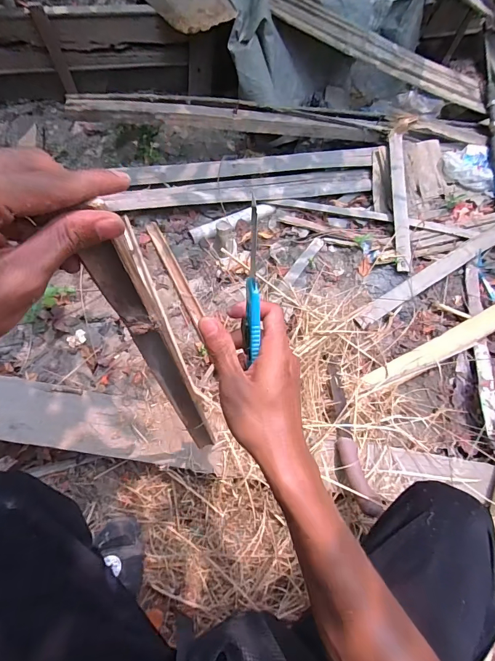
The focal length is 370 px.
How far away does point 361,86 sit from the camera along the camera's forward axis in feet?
4.700

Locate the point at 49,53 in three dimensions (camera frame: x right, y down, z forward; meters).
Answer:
(-0.590, -0.823, 1.089)

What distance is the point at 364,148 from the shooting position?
3.971 feet

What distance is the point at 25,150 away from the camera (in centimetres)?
17.9

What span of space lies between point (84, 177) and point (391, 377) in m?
0.723

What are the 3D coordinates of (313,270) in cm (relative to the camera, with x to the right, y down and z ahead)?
(17.8, -16.1, 99.1)

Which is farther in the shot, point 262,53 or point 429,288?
point 262,53

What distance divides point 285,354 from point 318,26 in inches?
53.17

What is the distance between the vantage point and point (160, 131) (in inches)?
48.56

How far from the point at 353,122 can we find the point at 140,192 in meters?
0.711

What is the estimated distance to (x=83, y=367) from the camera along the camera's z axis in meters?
0.863

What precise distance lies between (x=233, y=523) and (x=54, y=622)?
372 millimetres

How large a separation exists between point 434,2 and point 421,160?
2.048 feet

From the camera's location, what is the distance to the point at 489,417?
76.7cm

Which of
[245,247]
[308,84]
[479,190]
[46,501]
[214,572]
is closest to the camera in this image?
[46,501]

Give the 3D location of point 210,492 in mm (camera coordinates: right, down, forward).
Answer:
(-70, 307, 691)

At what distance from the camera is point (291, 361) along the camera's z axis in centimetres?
28.5

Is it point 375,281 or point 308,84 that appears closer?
point 375,281

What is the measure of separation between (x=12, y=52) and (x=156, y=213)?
619 millimetres

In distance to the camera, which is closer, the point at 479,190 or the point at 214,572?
the point at 214,572

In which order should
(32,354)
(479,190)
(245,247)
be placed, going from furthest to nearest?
(479,190)
(245,247)
(32,354)

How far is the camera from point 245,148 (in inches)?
50.08

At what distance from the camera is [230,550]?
672mm
